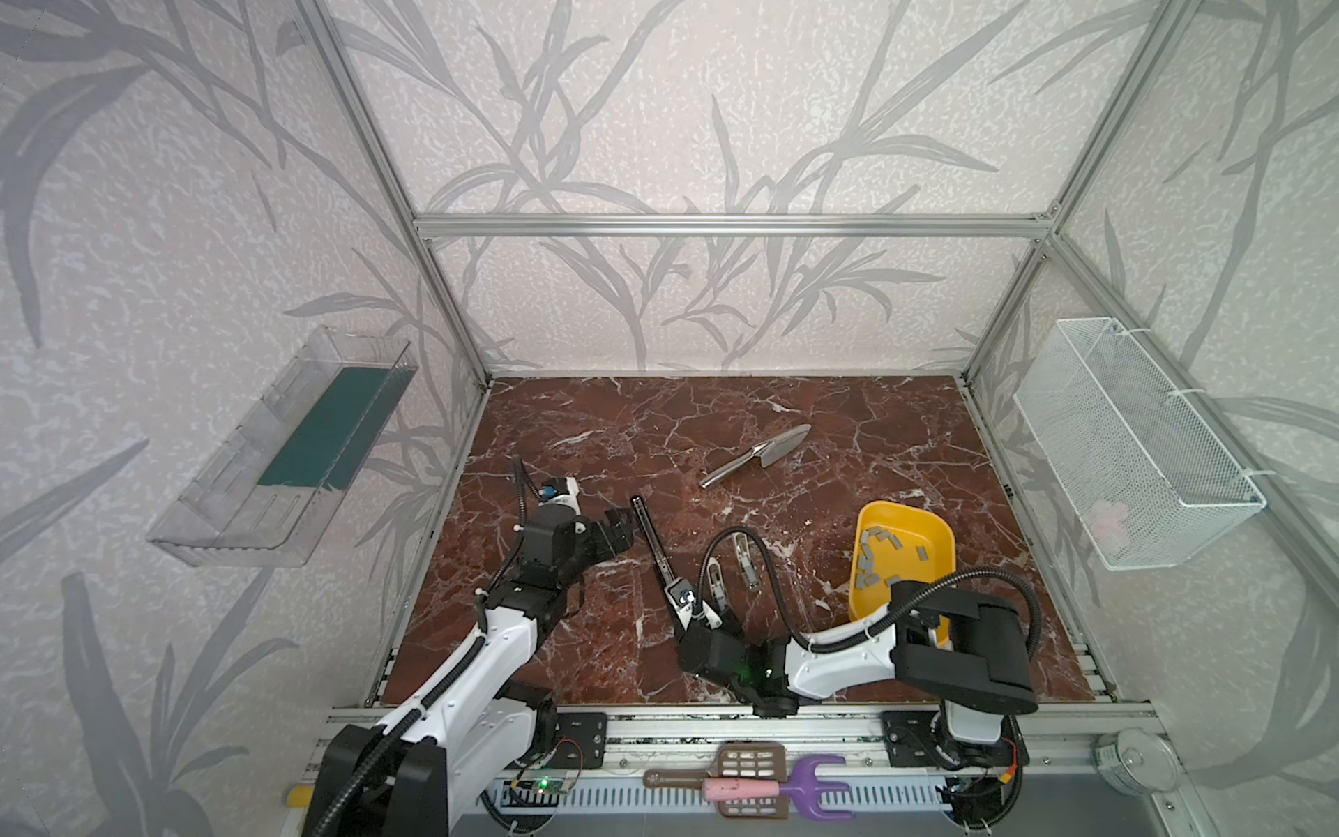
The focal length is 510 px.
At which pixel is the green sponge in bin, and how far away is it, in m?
(340, 438), 0.646 m
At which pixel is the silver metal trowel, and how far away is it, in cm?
(770, 450), 108.1 cm
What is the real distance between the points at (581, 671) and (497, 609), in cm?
29.3
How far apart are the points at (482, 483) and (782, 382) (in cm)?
70.0
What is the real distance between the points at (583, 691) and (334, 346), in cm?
65.5
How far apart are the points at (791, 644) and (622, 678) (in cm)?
33.3
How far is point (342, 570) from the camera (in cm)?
81.0
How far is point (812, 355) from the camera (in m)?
1.247
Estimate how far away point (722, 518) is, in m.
0.996
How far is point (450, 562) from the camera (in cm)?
93.8
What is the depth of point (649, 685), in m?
0.809
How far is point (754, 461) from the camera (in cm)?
106.9
